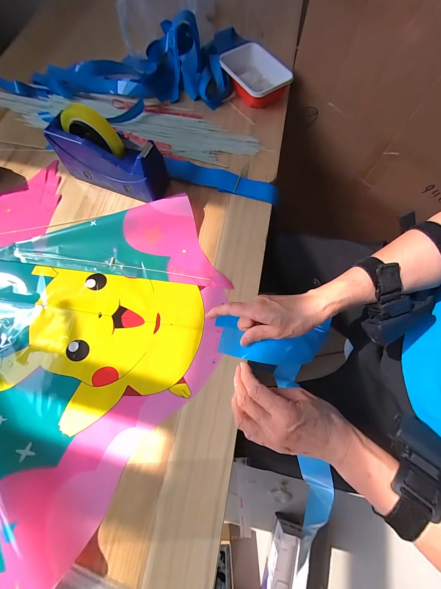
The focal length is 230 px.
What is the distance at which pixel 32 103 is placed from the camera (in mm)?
572

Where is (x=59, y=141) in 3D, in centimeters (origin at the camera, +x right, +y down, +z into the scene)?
(-28.6, -27.2, 41.6)

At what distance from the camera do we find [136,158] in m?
0.39

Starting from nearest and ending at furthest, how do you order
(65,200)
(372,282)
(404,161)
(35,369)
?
(372,282)
(35,369)
(65,200)
(404,161)

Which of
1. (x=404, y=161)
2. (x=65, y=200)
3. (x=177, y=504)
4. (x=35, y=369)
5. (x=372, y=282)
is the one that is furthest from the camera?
(x=404, y=161)

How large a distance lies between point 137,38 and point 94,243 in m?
0.59

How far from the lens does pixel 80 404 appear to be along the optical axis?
0.35 meters

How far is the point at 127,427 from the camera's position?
345mm

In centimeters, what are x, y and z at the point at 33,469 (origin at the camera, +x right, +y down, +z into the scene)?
(-25.3, 23.6, 31.7)

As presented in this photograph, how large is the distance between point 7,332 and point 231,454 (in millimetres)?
405

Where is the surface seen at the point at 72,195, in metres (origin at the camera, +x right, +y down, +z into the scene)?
(-0.306, -0.205, 0.485)

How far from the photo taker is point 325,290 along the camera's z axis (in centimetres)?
28.8

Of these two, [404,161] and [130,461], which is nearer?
[130,461]

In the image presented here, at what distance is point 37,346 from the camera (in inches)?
15.07

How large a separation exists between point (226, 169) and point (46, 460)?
0.58m

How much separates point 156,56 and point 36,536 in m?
0.98

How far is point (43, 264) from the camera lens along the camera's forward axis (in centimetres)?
42.6

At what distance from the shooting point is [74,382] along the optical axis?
14.35 inches

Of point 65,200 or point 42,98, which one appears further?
point 42,98

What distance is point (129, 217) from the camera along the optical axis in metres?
0.44

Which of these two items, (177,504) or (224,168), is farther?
(224,168)

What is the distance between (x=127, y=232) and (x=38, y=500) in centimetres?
41.4

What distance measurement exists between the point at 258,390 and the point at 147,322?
219 mm
